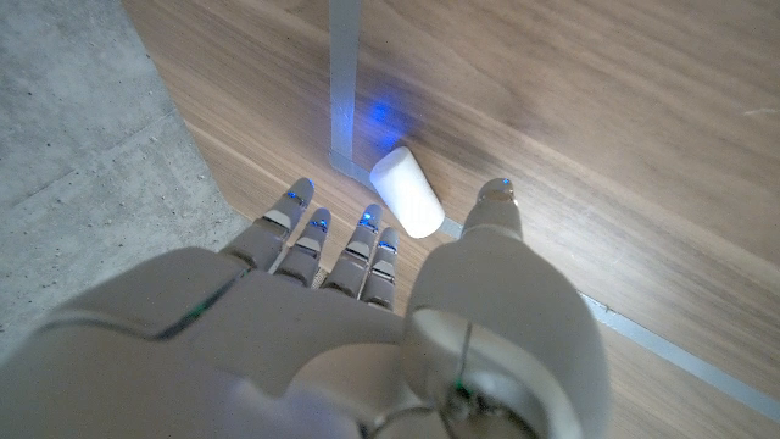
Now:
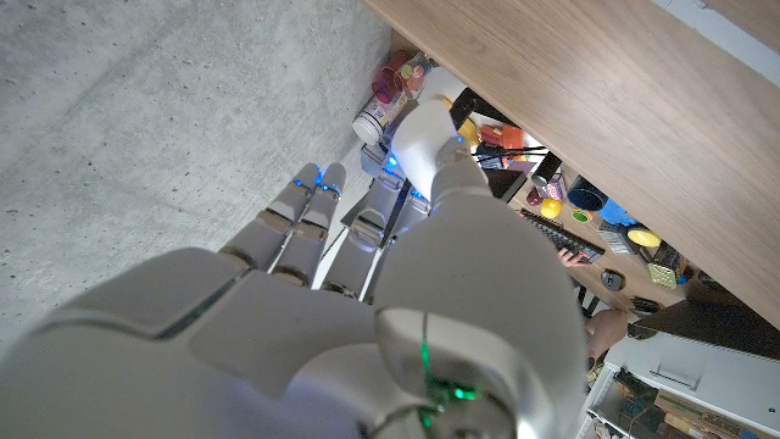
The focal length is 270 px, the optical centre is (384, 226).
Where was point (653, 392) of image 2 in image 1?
out of view
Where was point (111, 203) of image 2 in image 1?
out of view
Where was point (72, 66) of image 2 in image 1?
out of view
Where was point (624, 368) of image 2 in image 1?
out of view
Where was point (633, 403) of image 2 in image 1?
out of view
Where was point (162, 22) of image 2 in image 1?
out of view
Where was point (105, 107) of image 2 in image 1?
out of view
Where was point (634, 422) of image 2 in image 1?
out of view
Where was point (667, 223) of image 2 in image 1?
out of view
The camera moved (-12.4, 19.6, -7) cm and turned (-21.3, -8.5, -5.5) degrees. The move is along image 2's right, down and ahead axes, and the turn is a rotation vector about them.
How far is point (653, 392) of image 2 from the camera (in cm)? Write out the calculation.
Same point in image 1: out of view, so can't triangulate
Estimated depth ~ 174.3 cm
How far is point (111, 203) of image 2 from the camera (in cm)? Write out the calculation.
Same point in image 1: out of view, so can't triangulate
Estimated depth ~ 38.4 cm
